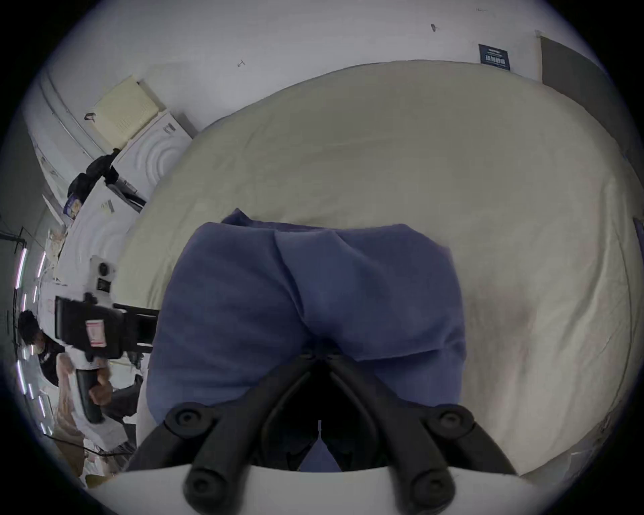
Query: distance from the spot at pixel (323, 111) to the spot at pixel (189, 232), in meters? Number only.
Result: 0.328
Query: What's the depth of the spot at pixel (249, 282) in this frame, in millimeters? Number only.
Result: 118
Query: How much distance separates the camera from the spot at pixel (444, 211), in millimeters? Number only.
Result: 128
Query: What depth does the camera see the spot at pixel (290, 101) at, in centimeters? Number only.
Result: 44.1
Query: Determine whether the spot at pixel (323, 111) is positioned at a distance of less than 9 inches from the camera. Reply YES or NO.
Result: NO.
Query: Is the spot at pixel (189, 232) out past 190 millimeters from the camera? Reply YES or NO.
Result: YES.
